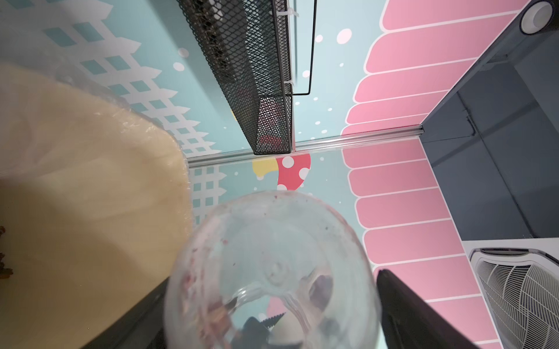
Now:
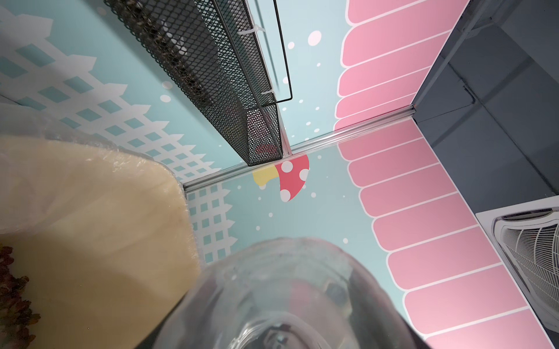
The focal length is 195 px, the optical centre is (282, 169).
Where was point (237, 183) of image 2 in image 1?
[234, 169]
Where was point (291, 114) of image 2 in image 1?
[303, 110]
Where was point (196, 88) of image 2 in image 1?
[222, 61]
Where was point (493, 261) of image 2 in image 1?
[473, 291]
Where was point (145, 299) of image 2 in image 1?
[130, 273]
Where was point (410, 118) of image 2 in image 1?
[417, 137]
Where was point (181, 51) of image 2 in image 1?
[217, 15]
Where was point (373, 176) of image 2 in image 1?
[372, 188]
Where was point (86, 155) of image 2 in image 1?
[95, 107]
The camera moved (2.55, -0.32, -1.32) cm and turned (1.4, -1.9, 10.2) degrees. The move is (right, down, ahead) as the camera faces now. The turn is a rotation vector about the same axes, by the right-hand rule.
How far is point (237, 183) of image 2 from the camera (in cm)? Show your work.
In image 1: (234, 169)
Lens distortion: small
Corrected for the turn = (234, 169) rotated by (-1.4, 1.9, -10.2) degrees = (242, 182)
Disparity in x = 242 - 237 = 5 px, too small to triangulate
Depth ≈ 80.2 cm
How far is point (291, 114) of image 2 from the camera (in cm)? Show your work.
In image 1: (303, 110)
Lens distortion: small
Corrected for the turn = (303, 110) rotated by (-1.4, 1.9, -10.2) degrees = (299, 112)
Disparity in x = 299 - 291 = 8 px, too small to triangulate
Depth ≈ 62.3 cm
